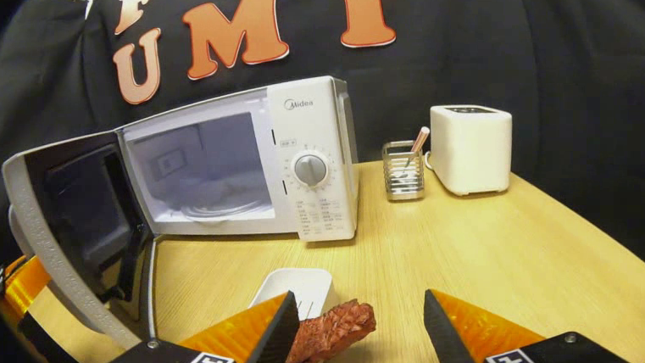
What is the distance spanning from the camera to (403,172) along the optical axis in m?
0.483

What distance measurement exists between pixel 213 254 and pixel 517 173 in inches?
34.43

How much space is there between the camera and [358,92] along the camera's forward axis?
2.313 feet

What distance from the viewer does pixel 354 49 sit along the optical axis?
656 mm

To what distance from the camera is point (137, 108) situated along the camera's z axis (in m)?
0.798

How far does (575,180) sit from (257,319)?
84.0 cm

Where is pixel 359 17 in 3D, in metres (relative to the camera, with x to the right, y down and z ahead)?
(0.086, -0.513, 0.614)

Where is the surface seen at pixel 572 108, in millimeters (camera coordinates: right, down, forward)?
(674, -231, 474)

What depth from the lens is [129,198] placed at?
0.441m

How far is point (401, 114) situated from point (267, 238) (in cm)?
52.2

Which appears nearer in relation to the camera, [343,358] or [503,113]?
[343,358]

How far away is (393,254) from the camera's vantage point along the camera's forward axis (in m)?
0.336

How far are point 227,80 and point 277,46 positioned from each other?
0.190 meters

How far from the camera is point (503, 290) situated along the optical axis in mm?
218

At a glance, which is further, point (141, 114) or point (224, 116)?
point (141, 114)

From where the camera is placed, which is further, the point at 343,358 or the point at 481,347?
the point at 343,358

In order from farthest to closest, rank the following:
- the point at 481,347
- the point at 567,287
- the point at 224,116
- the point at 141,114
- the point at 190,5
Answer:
the point at 141,114 > the point at 190,5 > the point at 224,116 > the point at 567,287 > the point at 481,347

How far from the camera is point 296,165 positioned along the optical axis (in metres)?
0.335

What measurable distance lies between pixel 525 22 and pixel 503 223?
2.435ft

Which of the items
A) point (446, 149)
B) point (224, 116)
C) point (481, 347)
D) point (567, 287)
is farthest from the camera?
point (446, 149)

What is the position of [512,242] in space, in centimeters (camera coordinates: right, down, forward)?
(24.9, 9.4, 28.7)

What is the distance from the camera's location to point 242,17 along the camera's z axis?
0.644m

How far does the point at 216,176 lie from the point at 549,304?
0.572m
